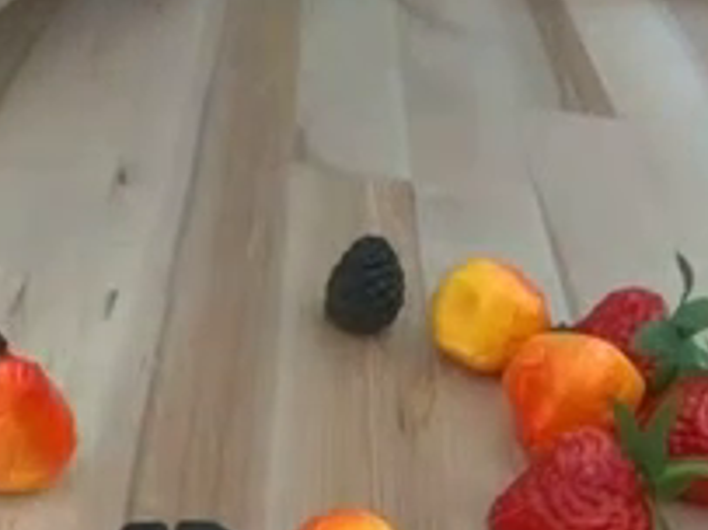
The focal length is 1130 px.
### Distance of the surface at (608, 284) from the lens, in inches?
15.5 inches

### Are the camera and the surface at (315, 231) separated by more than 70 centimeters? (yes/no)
no

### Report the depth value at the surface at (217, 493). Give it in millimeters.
272 millimeters

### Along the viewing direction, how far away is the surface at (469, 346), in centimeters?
33.0 centimeters

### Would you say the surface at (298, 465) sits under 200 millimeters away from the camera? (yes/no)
no

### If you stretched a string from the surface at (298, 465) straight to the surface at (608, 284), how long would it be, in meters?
0.148 meters

